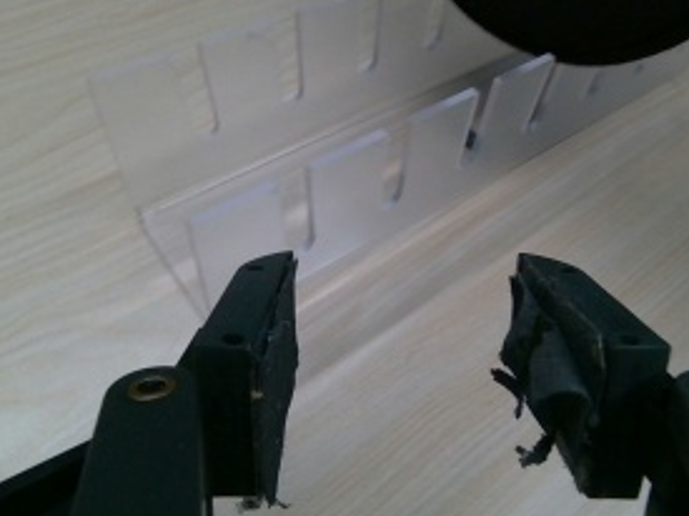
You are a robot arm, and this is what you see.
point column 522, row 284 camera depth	0.106 meters
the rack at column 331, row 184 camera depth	0.168 meters
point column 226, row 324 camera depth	0.081 meters
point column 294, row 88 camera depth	0.229 meters
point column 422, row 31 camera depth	0.244 meters
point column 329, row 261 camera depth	0.204 meters
